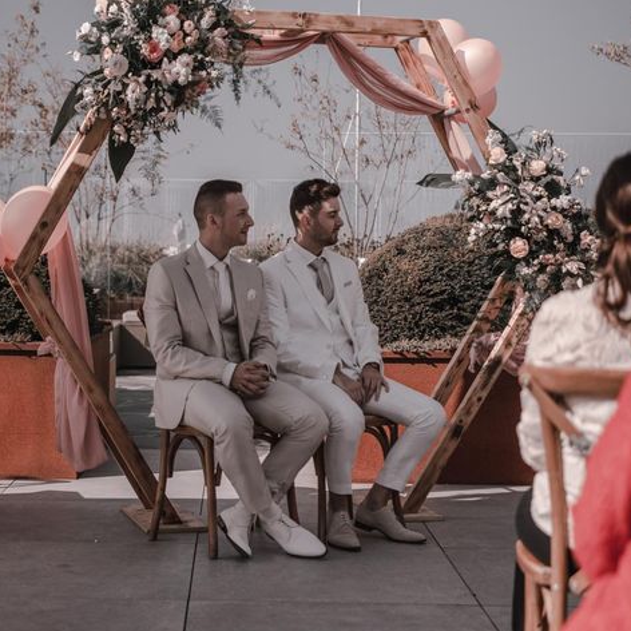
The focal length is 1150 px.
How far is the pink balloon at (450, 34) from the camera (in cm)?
609.4
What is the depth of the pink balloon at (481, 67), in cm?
588.3
